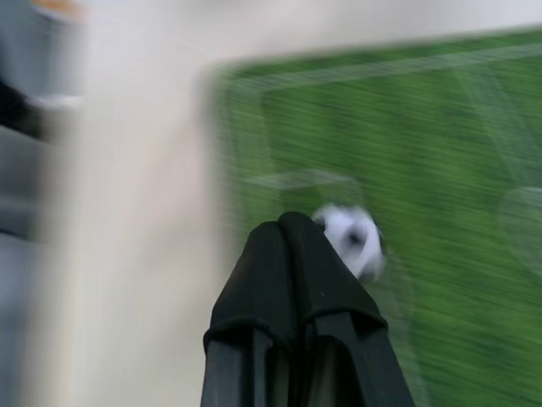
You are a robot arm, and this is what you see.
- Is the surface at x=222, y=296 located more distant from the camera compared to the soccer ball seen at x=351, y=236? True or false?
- false
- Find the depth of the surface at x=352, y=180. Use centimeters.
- 13.9 centimeters
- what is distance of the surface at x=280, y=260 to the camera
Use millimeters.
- 71 millimeters
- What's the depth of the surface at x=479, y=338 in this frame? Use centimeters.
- 11.3 centimeters
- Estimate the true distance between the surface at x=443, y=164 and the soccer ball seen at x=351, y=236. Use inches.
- 2.6 inches
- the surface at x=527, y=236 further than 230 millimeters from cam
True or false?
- false
